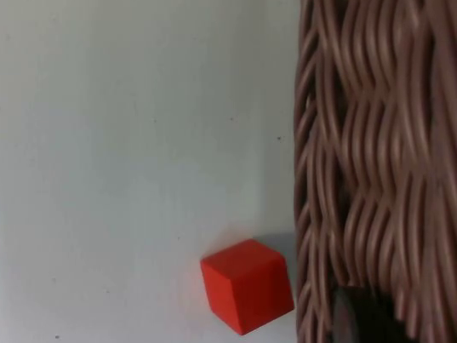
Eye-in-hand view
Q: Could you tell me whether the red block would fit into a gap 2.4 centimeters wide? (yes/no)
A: No
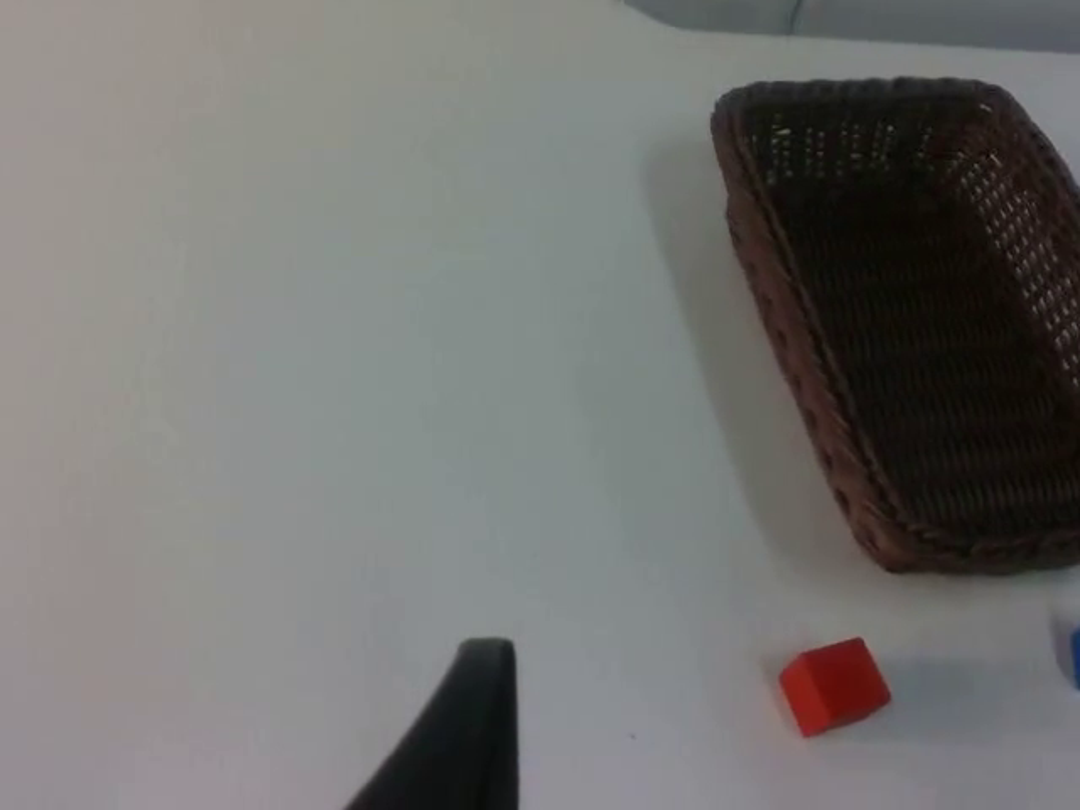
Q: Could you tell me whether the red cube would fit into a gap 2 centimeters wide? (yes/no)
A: No
